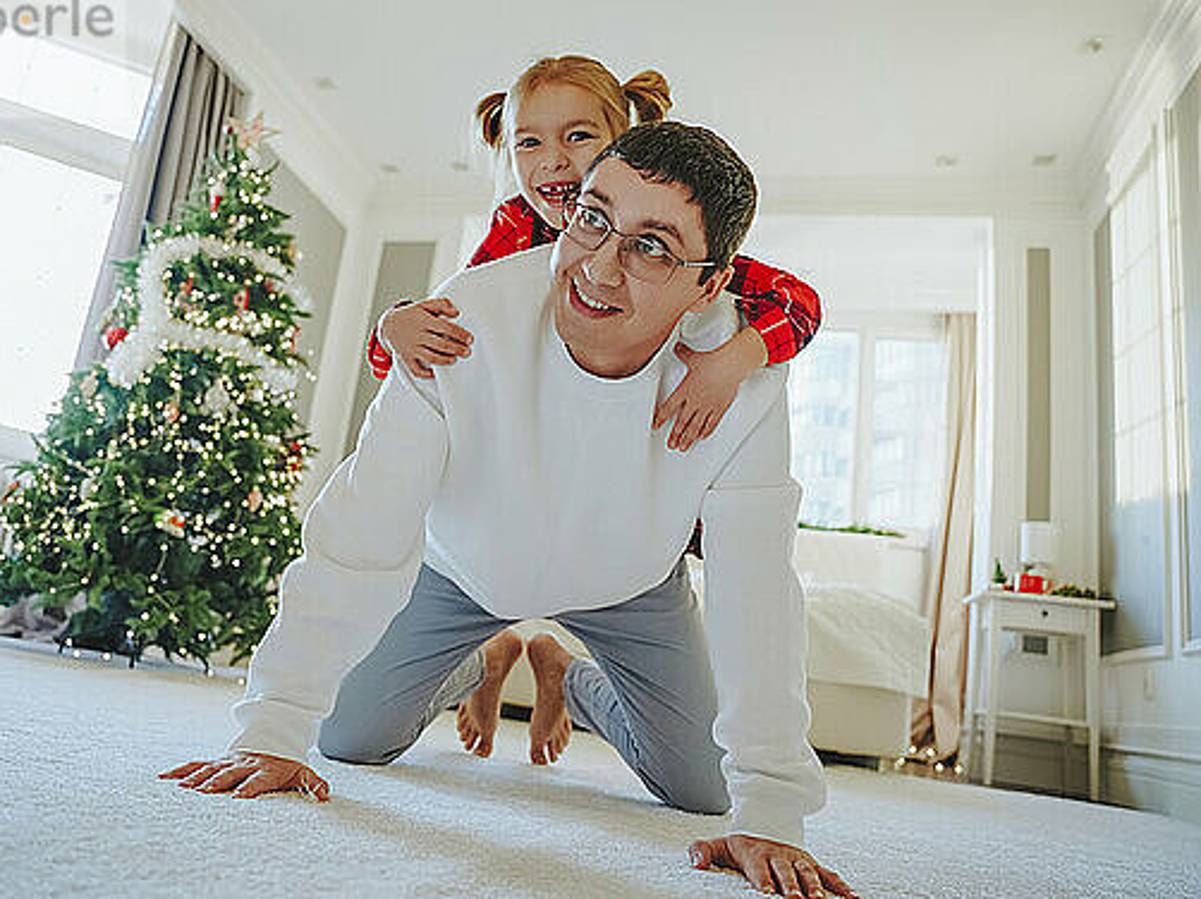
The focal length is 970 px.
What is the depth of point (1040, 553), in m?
4.54
